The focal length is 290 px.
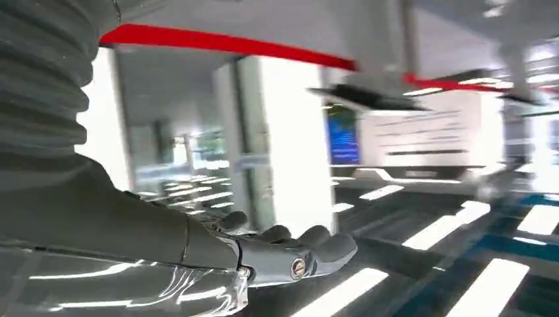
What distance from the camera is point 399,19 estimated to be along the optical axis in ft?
4.873

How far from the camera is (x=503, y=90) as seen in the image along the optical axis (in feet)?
8.590
